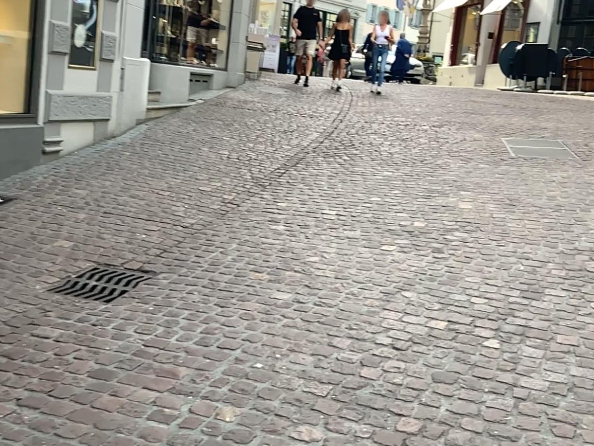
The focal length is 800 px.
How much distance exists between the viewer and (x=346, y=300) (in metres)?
4.00

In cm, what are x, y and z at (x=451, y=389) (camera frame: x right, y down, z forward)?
(58, 63, 305)

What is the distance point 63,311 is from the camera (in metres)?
3.74

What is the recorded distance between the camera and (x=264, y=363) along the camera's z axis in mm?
3219

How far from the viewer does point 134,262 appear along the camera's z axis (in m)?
4.60

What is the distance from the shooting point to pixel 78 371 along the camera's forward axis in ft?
10.2

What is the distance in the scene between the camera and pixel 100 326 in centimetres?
358

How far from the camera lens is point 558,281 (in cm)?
443

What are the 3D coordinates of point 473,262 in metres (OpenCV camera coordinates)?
(1.05, 0.24, 4.77)

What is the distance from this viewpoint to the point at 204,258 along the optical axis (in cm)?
473

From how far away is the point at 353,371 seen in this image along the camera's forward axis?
318 cm

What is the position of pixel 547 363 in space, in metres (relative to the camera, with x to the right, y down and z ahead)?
(1.03, 0.58, 3.32)
